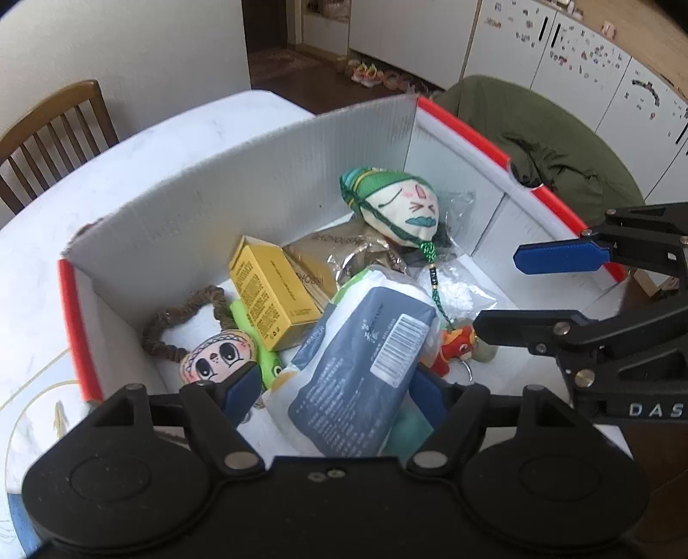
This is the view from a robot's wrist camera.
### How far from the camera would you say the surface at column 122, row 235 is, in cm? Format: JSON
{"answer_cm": 15.9}

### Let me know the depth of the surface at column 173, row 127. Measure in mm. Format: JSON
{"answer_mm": 370}

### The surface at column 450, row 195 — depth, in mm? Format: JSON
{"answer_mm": 249}

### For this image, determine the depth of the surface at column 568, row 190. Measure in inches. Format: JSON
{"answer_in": 17.1}

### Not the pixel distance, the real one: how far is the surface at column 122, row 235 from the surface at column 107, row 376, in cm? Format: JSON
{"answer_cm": 8.5}

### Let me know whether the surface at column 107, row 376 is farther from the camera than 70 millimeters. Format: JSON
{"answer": true}

